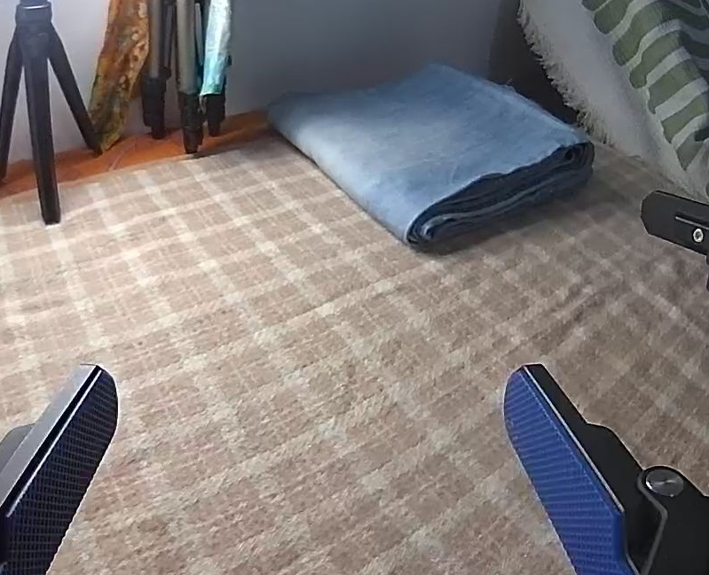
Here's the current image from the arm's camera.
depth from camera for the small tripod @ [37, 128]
344 mm.

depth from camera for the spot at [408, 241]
395 mm.

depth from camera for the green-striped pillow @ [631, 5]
564 mm.

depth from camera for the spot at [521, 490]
252 mm.

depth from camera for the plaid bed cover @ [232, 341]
308 mm.

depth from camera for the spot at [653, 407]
299 mm.

